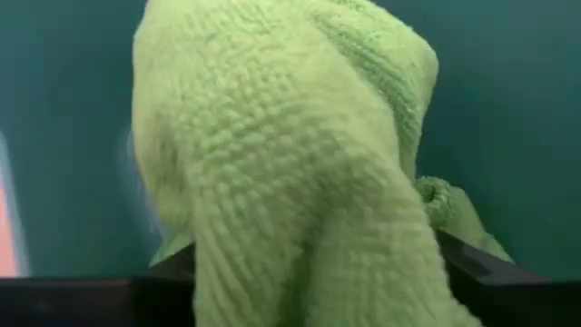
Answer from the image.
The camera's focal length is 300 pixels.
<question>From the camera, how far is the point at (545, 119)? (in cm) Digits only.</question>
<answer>12</answer>
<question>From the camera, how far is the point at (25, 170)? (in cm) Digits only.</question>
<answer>10</answer>
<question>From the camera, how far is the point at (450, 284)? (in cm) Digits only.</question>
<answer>6</answer>
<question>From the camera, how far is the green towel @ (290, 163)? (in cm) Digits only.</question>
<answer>6</answer>
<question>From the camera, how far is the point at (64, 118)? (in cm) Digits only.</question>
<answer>13</answer>
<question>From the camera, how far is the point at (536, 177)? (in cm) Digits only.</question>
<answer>12</answer>
